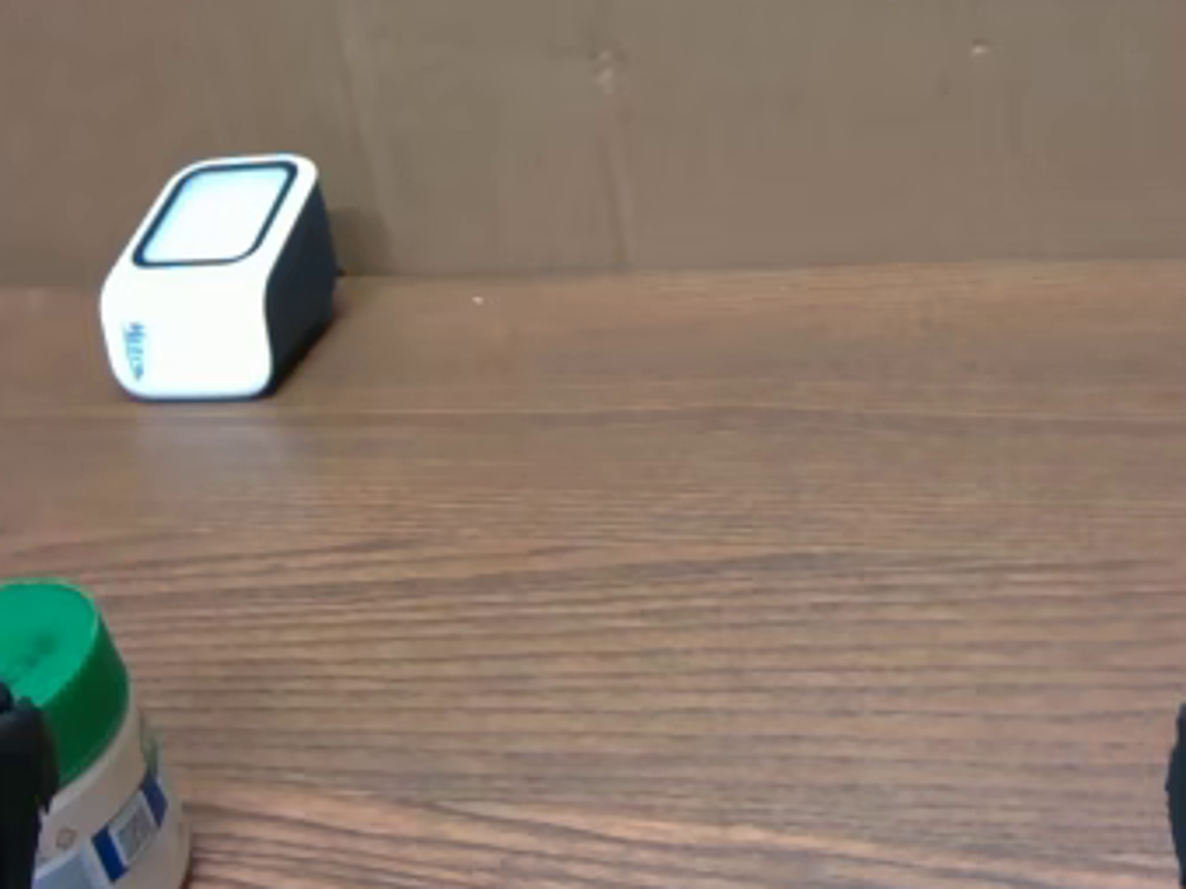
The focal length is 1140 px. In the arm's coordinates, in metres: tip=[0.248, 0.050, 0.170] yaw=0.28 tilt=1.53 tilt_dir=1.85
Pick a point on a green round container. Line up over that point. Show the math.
Green round container: pixel (22, 631)
Where the gripper would land: below the image
Gap right in the image ≈ -0.163 m
Gap up in the image ≈ 0.144 m
Image right, in the arm's axes = (cos(yaw), sin(yaw)) = (cos(0.28), sin(0.28)) = (0.961, 0.276)
Image up, in the arm's axes = (-sin(yaw), cos(yaw)) = (-0.276, 0.961)
Move = gap right · image right + gap up · image up = -0.163 · (0.961, 0.276) + 0.144 · (-0.276, 0.961) = (-0.196, 0.093) m
Goal = tip + move = (0.248, 0.050) + (-0.196, 0.093) = (0.052, 0.143) m
Length of the move = √((-0.196)² + 0.093²) = 0.217 m
Lined up before the move (within 0.02 m)? 0.217 ≥ 0.02, so no
